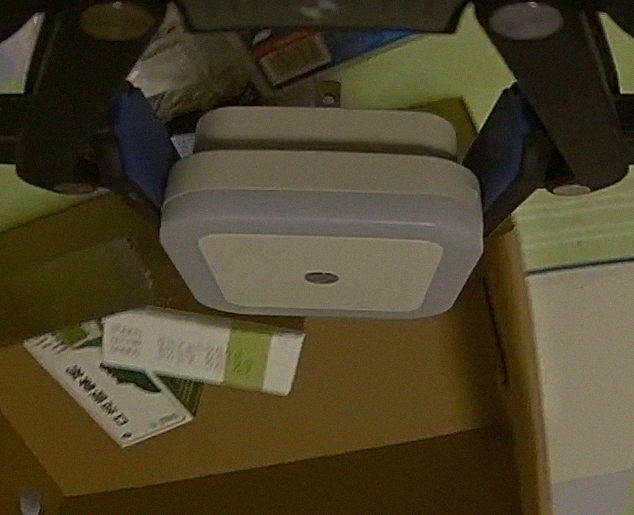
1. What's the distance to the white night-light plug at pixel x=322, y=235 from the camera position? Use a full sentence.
The white night-light plug at pixel x=322, y=235 lies at roughly 116 millimetres from the camera.
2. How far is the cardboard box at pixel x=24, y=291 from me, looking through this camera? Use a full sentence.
The camera depth at the cardboard box at pixel x=24, y=291 is 242 millimetres.
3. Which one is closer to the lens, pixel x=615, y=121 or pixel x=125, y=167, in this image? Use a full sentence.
Between pixel x=615, y=121 and pixel x=125, y=167, the lens is nearest to pixel x=615, y=121.
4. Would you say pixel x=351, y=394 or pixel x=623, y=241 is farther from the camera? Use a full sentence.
Ranking pixel x=351, y=394 and pixel x=623, y=241 by depth, the farther comes out as pixel x=351, y=394.
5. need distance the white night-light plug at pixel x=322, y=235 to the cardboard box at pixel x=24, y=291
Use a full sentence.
The distance from the white night-light plug at pixel x=322, y=235 to the cardboard box at pixel x=24, y=291 is 166 millimetres.
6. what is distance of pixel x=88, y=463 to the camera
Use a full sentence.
In camera coordinates, pixel x=88, y=463 has a depth of 406 millimetres.
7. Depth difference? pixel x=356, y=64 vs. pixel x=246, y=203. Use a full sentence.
Depth-wise, pixel x=356, y=64 exceeds pixel x=246, y=203 by 161 millimetres.
